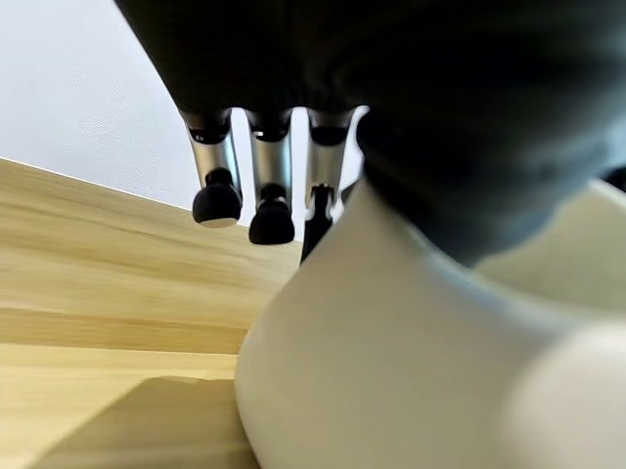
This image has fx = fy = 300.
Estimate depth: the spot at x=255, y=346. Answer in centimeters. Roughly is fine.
11 cm or so.

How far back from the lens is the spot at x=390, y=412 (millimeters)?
Approximately 62 mm.

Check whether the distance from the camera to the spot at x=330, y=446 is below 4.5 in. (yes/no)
Yes

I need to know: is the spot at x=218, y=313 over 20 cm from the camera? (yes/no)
No

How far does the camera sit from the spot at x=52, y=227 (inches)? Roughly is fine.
Roughly 4 in from the viewpoint.

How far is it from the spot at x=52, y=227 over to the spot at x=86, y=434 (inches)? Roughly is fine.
I get 3 in.

